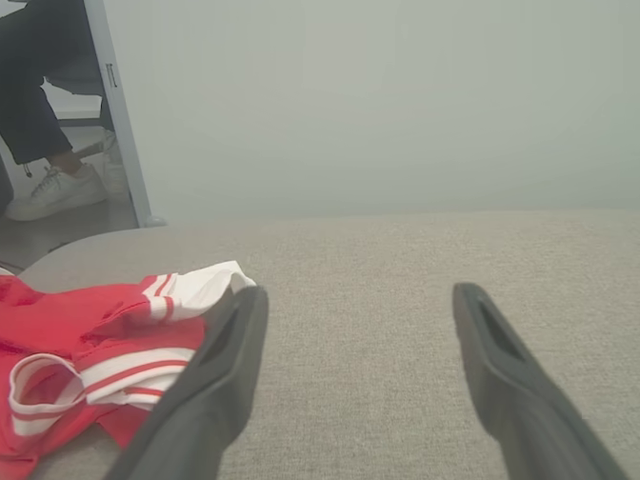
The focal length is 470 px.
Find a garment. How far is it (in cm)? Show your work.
Position in the image: (28, 42)
Opposite edges: (17, 11), (58, 153)
Apparent size = √((58 - 17)² + (153 - 11)²) = 148 px
Real size ≈ 41.7 cm
Distance = focal length × real size / apparent size = 470 × 41.7 / 148 = 132.4 cm
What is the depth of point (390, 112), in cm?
79.2
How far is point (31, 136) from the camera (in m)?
1.43
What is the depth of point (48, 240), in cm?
144.9
